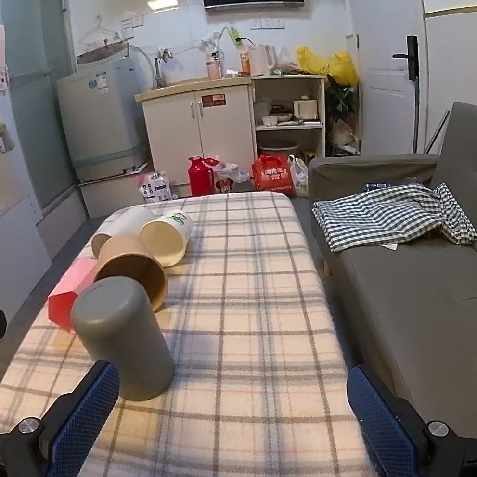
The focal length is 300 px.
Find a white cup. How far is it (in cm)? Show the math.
Position in the image: (166, 235)
Edge pixels: (156, 218), (185, 252)
Size in the image = √((185 − 156)² + (252 − 218)²) = 45 px
Actual size ≈ 6.3 cm
Depth = focal length × actual size / size in the image = 300 × 6.3 / 45 = 42.0 cm
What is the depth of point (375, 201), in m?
0.895
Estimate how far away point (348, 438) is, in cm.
20.5
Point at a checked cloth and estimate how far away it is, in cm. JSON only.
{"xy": [396, 213], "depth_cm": 81.8}
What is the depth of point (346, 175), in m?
1.005
